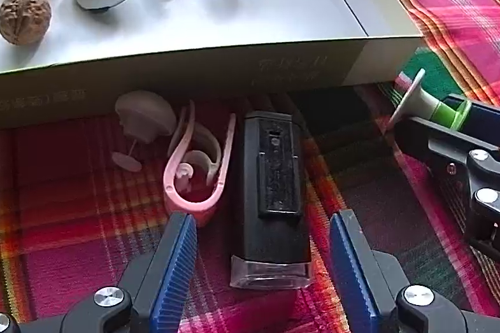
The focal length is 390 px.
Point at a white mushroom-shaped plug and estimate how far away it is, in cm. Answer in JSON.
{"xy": [146, 114], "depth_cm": 14.1}
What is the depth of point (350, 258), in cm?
9.3
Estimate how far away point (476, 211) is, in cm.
10.9
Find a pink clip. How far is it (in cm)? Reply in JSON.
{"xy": [181, 163], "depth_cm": 13.9}
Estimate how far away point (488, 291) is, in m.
0.146
